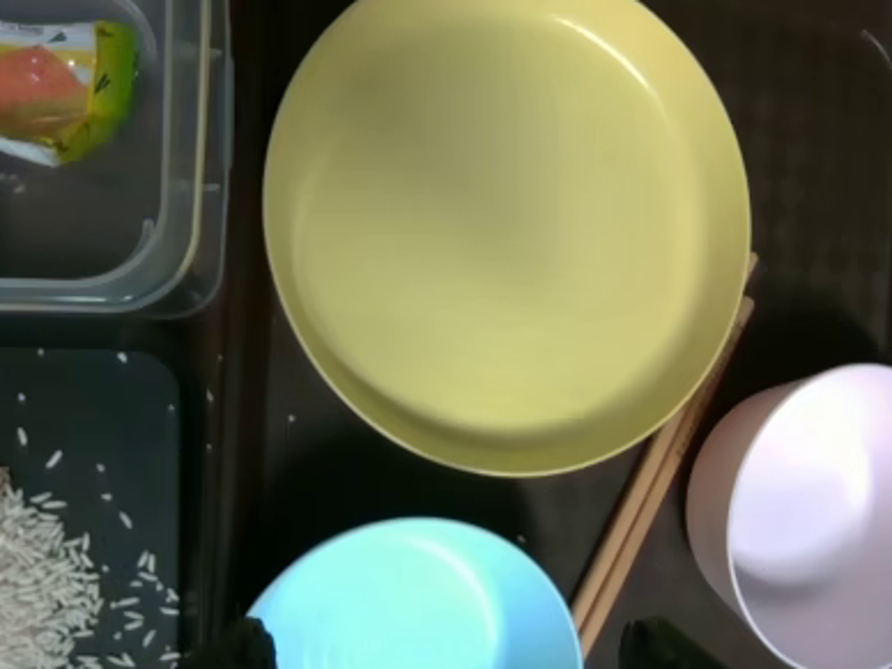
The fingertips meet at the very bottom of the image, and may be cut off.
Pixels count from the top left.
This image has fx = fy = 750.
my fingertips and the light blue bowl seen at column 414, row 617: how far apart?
7.5 inches
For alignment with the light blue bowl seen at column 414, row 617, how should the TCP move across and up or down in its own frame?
left by 0.4 inches / down by 5.0 inches
